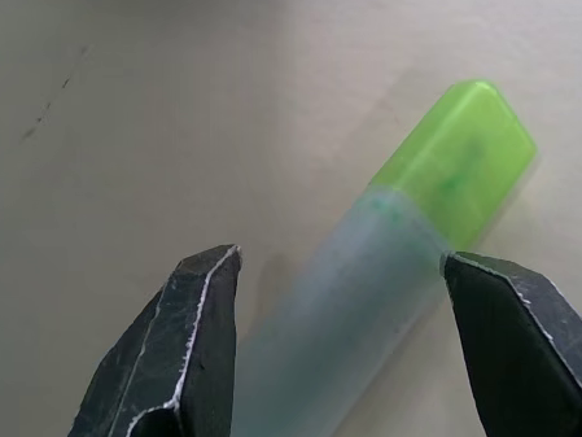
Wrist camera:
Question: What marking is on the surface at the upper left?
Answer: A thin, broken dark scuff line

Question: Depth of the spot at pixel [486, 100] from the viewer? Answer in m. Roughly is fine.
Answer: 0.11 m.

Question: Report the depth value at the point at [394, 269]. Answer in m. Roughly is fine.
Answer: 0.11 m.

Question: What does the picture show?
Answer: Two dark gripper fingers are positioned around a long translucent object with a bright green end, lying on a plain pale surface.

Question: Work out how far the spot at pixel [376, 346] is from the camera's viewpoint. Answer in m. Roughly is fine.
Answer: 0.11 m.

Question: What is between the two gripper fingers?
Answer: A translucent case with a green end

